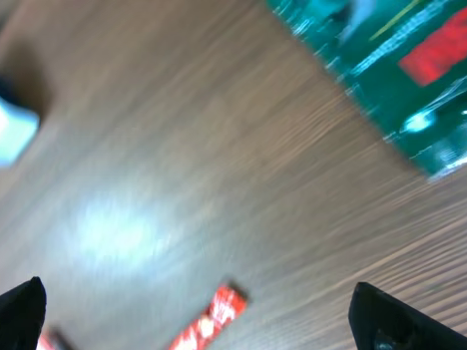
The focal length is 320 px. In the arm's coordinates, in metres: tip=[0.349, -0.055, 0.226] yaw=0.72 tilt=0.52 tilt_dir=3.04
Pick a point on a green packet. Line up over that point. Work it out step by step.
Green packet: at (421, 55)
Spot straight below the gripper: (287, 201)
Gap right in the picture ≈ 0.104 m
Gap up in the picture ≈ 0.123 m
Picture right, in the arm's axes = (cos(yaw), sin(yaw)) = (cos(0.72), sin(0.72)) = (0.752, 0.659)
Picture up, in the arm's axes = (-sin(yaw), cos(yaw)) = (-0.659, 0.752)
Move = gap right * picture right + gap up * picture up = 0.104 * (0.752, 0.659) + 0.123 * (-0.659, 0.752) = (-0.003, 0.161) m
Target = tip + move = (0.349, -0.055) + (-0.003, 0.161) = (0.346, 0.106) m
Length of the move = sqrt((-0.003)^2 + 0.161^2) = 0.161 m
Already lined up (within 0.02 m)? 0.161 >= 0.02, so no
